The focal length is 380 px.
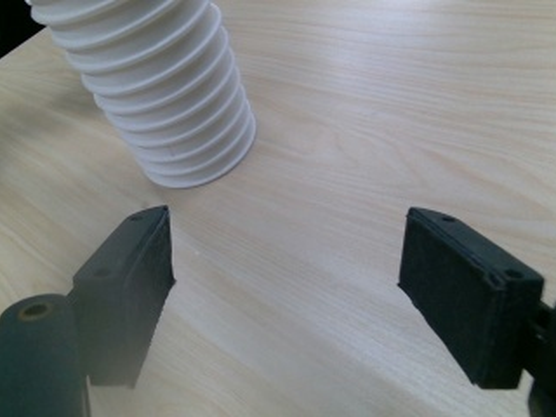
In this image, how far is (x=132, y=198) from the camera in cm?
25.1

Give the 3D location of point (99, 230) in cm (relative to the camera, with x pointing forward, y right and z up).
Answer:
(24.0, -11.7, -1.4)

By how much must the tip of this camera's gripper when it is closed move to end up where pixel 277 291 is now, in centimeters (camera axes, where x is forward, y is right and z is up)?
(7.6, -0.2, -3.5)

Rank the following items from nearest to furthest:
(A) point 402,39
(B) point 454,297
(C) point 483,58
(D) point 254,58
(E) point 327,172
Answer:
(B) point 454,297 → (E) point 327,172 → (C) point 483,58 → (A) point 402,39 → (D) point 254,58

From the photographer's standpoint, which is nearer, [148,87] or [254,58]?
[148,87]

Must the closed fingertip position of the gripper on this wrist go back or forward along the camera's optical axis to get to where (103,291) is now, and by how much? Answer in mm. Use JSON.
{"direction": "back", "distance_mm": 47}

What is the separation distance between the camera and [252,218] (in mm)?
220

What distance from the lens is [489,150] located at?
21.4 cm

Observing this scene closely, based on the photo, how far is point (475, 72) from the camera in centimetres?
25.3

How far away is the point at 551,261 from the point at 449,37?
186 mm

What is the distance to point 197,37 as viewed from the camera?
189mm

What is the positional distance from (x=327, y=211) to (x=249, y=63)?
0.575ft

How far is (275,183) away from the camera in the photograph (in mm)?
232

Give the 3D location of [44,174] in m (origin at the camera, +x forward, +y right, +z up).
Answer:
(0.292, -0.189, 0.027)

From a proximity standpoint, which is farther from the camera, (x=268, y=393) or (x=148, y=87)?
(x=148, y=87)

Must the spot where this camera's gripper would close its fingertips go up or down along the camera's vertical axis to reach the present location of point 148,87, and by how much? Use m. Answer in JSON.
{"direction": "up", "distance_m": 0.068}

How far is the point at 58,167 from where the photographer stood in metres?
0.29

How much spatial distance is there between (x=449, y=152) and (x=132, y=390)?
0.21 meters

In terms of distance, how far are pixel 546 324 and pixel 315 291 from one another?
117 millimetres

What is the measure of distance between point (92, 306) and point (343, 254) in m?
0.14

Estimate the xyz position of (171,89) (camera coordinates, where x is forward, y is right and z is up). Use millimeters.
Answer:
(195, -56, 63)

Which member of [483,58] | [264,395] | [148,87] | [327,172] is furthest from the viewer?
[483,58]

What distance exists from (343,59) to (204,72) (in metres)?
0.14

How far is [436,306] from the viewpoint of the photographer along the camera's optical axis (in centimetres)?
9.1

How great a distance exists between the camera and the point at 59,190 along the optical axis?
0.902 feet

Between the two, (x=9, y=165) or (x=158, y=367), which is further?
(x=9, y=165)

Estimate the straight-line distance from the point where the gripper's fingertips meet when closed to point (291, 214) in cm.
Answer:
10.3
